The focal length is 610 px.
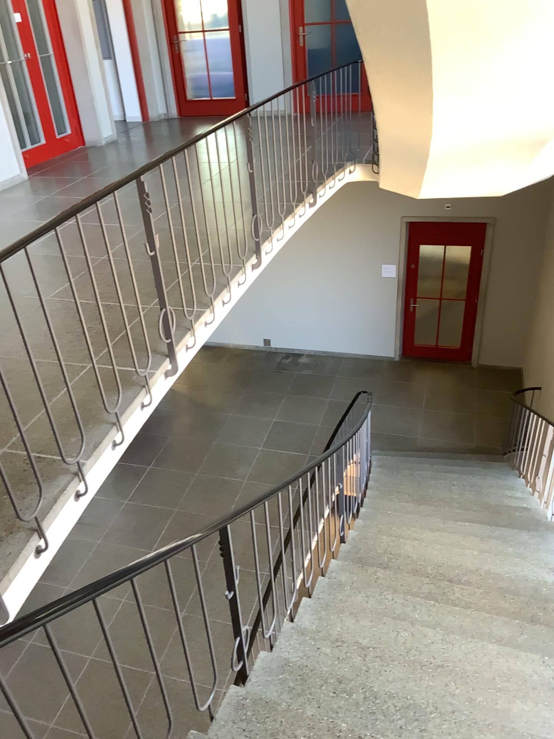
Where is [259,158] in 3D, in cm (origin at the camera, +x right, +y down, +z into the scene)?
(-11, -144, 437)

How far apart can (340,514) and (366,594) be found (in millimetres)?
693

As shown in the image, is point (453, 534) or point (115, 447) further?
point (453, 534)

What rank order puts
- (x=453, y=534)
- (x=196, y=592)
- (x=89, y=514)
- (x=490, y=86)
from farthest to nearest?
1. (x=453, y=534)
2. (x=490, y=86)
3. (x=89, y=514)
4. (x=196, y=592)

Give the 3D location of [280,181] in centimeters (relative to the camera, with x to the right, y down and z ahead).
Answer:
(3, -135, 462)

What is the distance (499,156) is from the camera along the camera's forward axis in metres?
4.23

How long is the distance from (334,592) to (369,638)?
485 mm

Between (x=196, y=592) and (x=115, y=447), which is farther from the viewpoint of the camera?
(x=115, y=447)

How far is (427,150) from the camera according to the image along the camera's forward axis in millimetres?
4133

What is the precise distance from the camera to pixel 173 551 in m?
1.90

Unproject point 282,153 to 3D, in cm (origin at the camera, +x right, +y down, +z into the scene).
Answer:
(5, -157, 462)

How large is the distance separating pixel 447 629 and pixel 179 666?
1747mm

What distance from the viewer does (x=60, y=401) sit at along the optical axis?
2.52m

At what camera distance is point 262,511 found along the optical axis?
8.61 feet

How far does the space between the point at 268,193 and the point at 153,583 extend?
10.9 feet

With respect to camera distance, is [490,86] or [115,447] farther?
[490,86]

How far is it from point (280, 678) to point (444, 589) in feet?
4.98

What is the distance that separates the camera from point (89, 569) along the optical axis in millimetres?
2266

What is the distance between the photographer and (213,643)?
2.26m

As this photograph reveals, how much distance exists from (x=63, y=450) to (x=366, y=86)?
2.59 m

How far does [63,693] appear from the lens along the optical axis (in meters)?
1.51

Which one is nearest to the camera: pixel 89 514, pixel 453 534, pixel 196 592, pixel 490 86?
pixel 196 592

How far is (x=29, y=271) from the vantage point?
7.26 feet
